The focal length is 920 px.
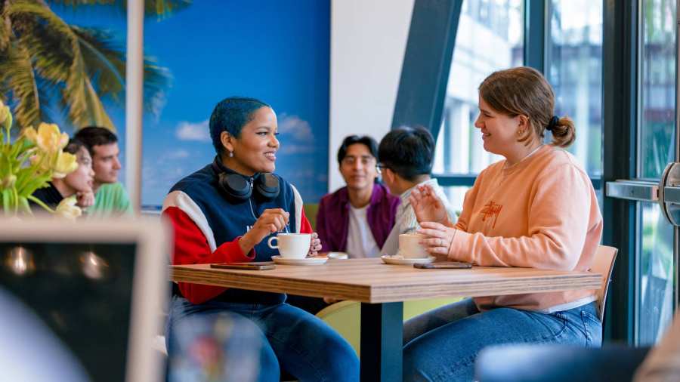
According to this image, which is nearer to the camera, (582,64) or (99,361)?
(99,361)

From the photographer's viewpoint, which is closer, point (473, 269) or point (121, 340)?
point (121, 340)

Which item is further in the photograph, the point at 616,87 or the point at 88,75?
the point at 88,75

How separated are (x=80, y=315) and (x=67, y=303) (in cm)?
1

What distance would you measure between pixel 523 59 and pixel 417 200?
309 cm

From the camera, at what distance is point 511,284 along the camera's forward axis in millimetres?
1900

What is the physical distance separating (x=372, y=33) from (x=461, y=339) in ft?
12.6

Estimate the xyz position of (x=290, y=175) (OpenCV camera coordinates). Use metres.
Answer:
(-0.31, -0.10, 5.83)

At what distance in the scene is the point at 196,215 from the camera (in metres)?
2.42

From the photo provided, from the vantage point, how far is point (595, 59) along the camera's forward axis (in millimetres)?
4520

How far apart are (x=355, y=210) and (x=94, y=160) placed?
171 centimetres

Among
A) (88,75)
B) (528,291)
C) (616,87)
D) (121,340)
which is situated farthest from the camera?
(88,75)

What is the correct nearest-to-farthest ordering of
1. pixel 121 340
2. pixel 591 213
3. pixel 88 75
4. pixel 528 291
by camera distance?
pixel 121 340, pixel 528 291, pixel 591 213, pixel 88 75

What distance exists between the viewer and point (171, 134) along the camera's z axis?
5.60 meters

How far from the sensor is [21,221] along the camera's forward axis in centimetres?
51

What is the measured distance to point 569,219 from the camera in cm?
220

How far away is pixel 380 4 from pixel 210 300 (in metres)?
3.61

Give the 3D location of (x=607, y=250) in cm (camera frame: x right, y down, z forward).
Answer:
(72, 16, 246)

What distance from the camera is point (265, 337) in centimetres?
234

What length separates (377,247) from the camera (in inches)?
169

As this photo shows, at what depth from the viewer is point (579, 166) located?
7.66 feet

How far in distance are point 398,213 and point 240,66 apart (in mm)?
2511

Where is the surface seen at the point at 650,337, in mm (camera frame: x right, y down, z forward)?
(1317, 619, 3885)
